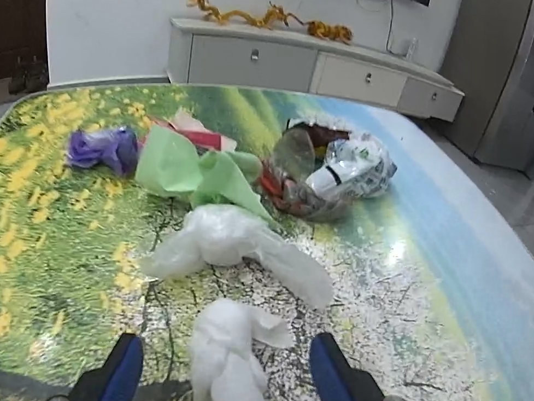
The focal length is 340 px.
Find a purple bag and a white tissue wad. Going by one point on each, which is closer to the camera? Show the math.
Purple bag: pixel (111, 147), depth ≈ 23.8 cm
White tissue wad: pixel (221, 236), depth ≈ 18.2 cm
Compare the depths: 18.2 < 23.8
Closer to the camera: white tissue wad
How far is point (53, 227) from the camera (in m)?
0.206
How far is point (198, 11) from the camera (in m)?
1.253
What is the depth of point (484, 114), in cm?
152.4
